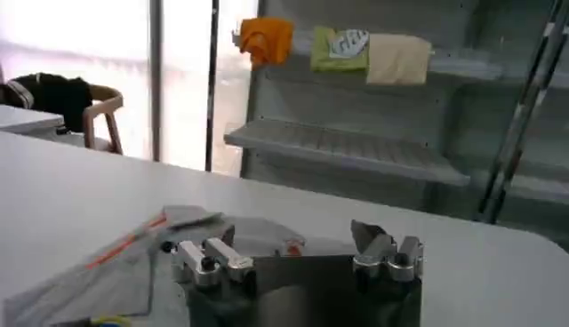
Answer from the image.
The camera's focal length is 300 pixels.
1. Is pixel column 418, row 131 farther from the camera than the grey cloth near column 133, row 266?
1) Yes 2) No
1)
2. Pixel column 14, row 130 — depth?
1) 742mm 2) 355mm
1)
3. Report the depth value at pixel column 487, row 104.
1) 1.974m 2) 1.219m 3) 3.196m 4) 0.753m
2)
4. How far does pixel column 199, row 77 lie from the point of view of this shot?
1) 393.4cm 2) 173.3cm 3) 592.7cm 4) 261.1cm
2)
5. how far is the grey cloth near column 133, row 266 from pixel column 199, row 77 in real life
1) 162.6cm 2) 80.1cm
1)
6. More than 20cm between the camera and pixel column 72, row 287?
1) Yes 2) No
1)
